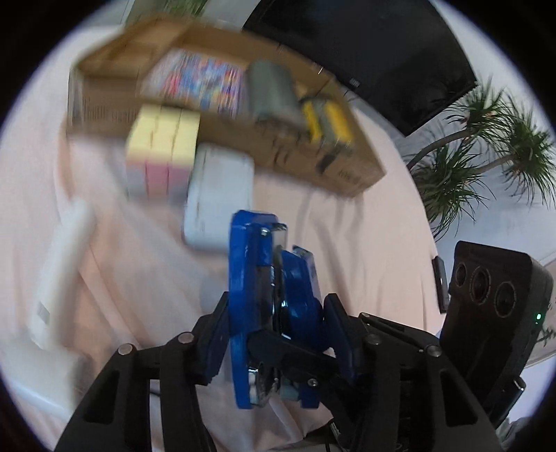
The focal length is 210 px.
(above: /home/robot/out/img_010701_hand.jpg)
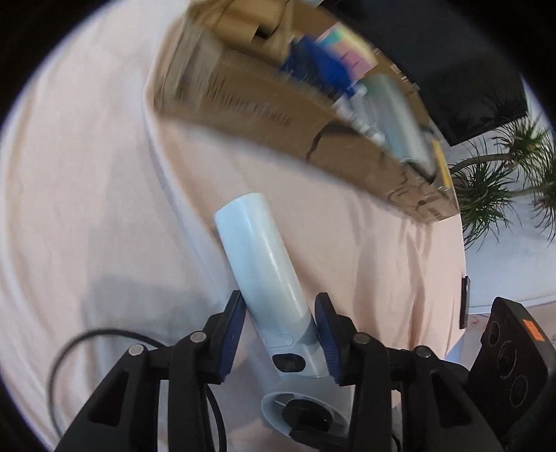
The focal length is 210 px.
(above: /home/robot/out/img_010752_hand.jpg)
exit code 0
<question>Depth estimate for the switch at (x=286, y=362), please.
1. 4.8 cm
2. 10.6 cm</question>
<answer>2</answer>
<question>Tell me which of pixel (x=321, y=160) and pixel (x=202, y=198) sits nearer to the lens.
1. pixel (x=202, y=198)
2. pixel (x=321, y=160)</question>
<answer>1</answer>
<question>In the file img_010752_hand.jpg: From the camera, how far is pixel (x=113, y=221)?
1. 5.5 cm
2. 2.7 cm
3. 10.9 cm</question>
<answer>3</answer>
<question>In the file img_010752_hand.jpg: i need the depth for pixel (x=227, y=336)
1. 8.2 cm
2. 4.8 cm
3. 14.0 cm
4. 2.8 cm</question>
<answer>1</answer>
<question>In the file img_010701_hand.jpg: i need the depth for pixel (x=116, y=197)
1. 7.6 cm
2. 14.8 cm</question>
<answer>2</answer>
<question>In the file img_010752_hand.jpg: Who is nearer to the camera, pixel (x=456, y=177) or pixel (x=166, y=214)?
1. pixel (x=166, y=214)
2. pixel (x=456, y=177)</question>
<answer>1</answer>
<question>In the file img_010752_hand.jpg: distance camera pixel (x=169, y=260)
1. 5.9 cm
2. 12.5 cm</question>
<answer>2</answer>
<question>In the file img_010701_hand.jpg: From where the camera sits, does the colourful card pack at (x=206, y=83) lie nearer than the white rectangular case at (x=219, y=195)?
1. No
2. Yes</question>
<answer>1</answer>
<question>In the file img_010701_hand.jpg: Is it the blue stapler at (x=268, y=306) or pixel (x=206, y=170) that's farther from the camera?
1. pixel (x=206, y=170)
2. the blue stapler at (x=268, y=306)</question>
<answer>1</answer>
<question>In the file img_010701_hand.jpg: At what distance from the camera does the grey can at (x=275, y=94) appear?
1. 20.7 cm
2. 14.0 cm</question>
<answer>1</answer>
